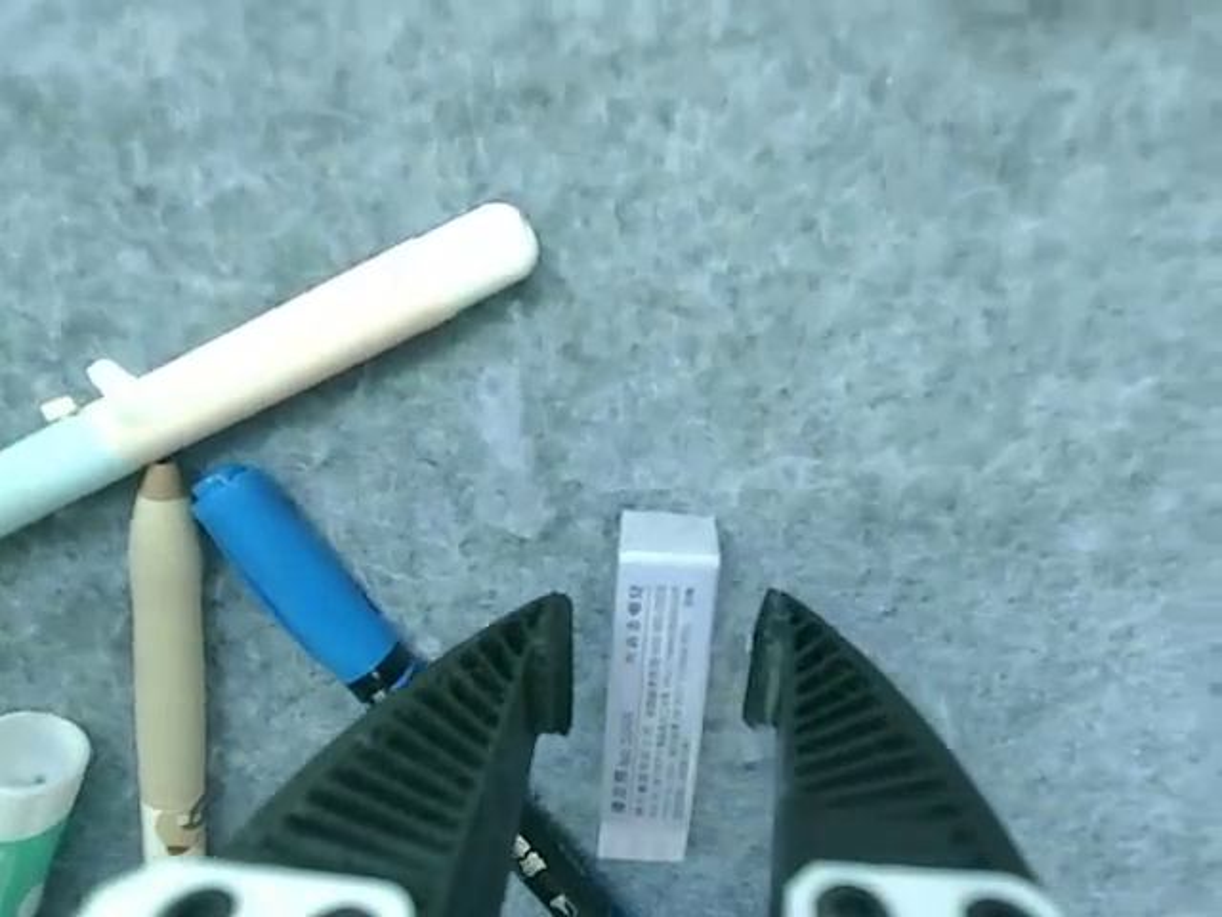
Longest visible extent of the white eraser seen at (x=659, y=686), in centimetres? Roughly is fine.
I'd put the white eraser seen at (x=659, y=686) at 6 centimetres.

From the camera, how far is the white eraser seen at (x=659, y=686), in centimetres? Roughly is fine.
About 14 centimetres.

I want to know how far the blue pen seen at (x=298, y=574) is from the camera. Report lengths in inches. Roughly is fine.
Roughly 5 inches from the viewpoint.

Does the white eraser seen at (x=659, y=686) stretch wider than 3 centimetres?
No.

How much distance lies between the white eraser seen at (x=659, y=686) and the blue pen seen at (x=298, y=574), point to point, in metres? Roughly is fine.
0.06 metres

